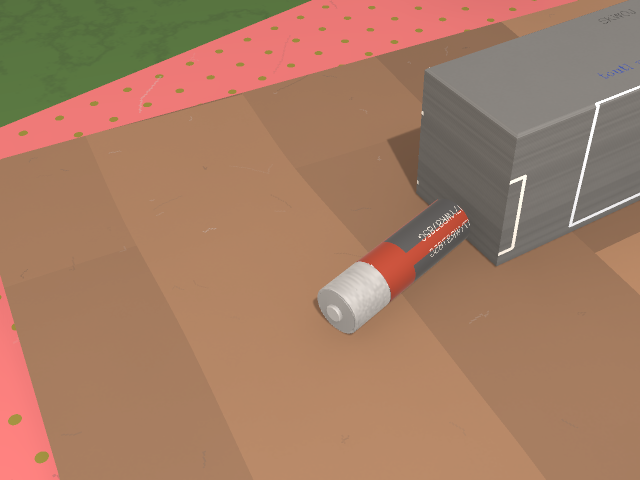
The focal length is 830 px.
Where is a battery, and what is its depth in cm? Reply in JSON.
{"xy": [393, 265], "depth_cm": 22.2}
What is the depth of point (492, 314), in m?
0.226
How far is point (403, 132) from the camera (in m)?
0.291
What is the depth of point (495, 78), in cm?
22.9
